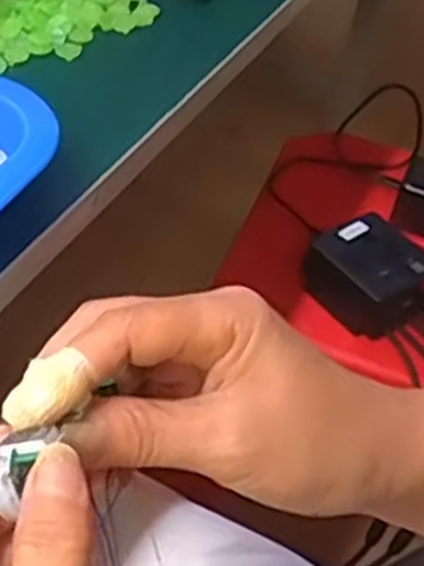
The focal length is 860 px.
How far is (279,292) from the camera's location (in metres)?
0.754

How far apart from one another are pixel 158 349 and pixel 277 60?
1.437 m

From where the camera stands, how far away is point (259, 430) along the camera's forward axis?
0.942ft

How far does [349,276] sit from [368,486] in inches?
14.87

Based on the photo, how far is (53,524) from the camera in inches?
9.52

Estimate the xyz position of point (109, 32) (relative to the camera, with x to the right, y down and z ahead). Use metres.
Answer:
(-0.058, -0.143, 0.474)

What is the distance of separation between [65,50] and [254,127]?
1215mm

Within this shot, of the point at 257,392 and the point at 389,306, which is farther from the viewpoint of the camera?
the point at 389,306

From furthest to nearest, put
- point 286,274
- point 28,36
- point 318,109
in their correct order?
point 318,109 → point 286,274 → point 28,36

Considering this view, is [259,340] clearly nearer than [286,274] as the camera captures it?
Yes

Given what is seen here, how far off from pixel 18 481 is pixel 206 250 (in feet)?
3.686

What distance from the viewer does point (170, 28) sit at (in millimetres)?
491

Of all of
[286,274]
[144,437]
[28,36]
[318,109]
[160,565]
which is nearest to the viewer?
[144,437]

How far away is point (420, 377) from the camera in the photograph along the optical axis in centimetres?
66.1

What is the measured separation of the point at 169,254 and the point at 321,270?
0.656 m

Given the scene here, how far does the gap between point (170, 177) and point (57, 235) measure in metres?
0.970

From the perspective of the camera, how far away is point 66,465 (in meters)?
0.255

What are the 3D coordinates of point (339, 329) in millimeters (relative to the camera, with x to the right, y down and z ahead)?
(97, 34, 682)

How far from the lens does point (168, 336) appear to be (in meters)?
0.284

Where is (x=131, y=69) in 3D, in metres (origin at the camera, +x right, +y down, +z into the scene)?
(-0.044, -0.119, 0.467)

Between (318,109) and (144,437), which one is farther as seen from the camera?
(318,109)

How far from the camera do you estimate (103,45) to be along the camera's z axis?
1.534 feet

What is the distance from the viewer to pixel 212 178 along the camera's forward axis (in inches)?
55.74
